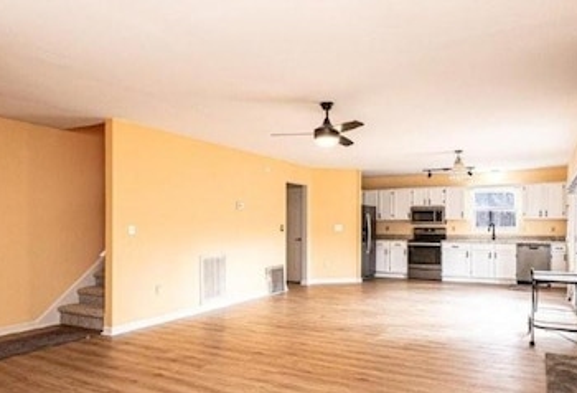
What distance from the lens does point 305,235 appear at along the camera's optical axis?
31.4 ft

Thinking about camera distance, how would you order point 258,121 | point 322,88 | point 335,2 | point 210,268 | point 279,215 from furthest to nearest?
point 279,215
point 210,268
point 258,121
point 322,88
point 335,2

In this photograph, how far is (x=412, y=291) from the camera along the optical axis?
845 centimetres

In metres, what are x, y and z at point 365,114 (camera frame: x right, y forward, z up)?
(0.86, 5.02, 0.89)

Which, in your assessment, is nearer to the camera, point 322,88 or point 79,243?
point 322,88

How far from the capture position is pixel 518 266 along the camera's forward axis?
9.29m

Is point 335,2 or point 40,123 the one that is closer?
point 335,2

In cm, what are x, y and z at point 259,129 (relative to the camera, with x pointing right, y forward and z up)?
(-37, 586, 84)

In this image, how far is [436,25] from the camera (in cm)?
281

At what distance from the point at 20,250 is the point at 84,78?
282 cm

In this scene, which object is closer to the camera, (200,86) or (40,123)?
(200,86)

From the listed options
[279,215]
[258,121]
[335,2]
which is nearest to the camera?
[335,2]

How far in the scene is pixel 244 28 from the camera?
9.50 ft

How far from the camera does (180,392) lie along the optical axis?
337 cm

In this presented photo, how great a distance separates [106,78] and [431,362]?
12.6 ft

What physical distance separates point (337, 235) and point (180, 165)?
4515mm

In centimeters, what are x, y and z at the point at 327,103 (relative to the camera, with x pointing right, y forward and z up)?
(38, 445, 90)

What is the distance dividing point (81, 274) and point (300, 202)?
4.77 meters

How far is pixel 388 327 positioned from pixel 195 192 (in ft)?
10.8

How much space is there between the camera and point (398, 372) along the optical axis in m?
3.79

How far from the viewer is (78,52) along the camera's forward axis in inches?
129

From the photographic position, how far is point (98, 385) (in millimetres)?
3521

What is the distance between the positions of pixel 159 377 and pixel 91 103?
2.78 m
